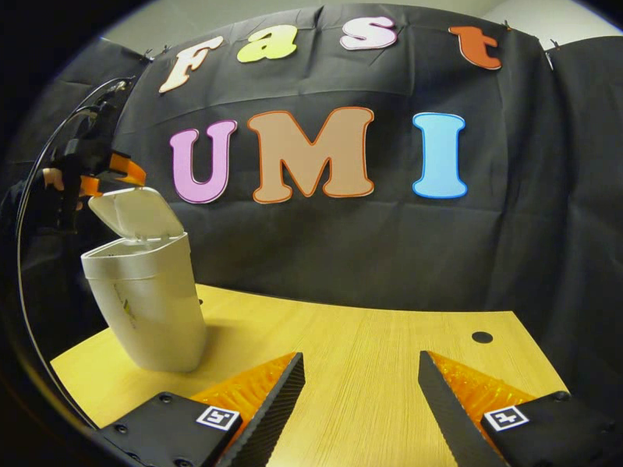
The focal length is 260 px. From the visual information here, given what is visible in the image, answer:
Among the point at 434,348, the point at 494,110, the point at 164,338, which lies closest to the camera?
the point at 164,338

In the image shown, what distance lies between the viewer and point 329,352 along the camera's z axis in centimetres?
44.8

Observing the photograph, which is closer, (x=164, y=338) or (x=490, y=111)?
(x=164, y=338)

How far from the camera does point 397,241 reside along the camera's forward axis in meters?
0.671

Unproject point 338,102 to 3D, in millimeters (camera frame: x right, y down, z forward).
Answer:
(55, -424, 640)

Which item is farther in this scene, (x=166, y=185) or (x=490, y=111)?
(x=166, y=185)

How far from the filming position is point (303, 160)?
0.686 m

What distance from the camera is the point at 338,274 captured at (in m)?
0.731

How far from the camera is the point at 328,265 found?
0.733m

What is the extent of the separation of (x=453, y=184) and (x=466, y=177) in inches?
1.86

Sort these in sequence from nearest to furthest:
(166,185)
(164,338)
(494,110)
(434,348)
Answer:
1. (164,338)
2. (434,348)
3. (494,110)
4. (166,185)

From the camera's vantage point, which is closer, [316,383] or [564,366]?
[316,383]

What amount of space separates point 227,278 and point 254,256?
15.1cm

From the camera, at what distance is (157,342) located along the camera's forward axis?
34.7cm

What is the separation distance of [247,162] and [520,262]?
89.6 centimetres

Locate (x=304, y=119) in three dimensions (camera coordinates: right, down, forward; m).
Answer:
(-0.033, -0.368, 0.668)

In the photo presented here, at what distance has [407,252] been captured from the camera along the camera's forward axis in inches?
26.35

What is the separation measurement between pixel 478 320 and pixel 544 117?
2.580 feet

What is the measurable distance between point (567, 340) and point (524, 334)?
40.2 centimetres

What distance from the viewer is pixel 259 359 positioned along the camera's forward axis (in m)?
0.433

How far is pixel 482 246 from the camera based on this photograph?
0.609m

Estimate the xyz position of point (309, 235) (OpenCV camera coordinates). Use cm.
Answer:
(-0.6, 0.6, 72.9)

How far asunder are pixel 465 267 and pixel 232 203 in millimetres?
726
